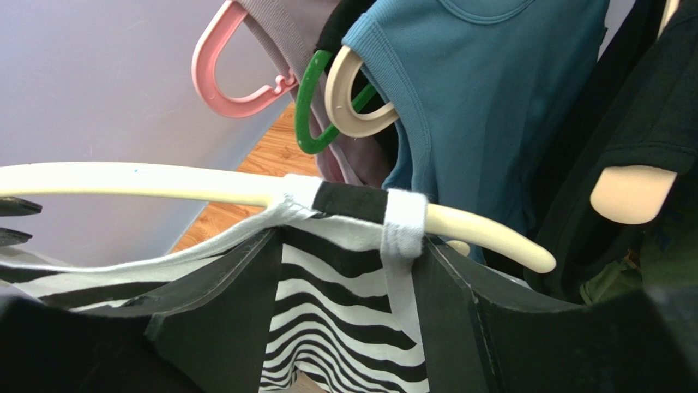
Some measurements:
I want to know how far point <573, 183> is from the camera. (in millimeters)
225 millimeters
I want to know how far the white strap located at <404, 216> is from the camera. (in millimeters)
121 millimeters
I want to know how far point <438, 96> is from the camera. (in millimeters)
259 millimeters
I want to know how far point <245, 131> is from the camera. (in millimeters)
924 millimeters
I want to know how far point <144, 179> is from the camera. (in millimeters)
132 millimeters
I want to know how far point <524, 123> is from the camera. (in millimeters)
420 millimeters
